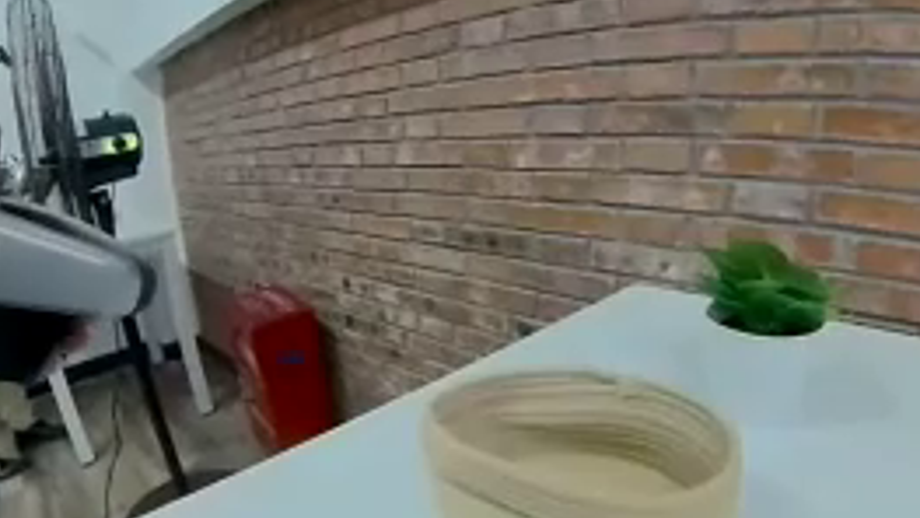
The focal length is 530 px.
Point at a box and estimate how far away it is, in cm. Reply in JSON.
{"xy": [589, 463], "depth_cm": 41.8}
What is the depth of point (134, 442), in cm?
174.1
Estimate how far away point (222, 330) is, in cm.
234.3
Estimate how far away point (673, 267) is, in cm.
85.9
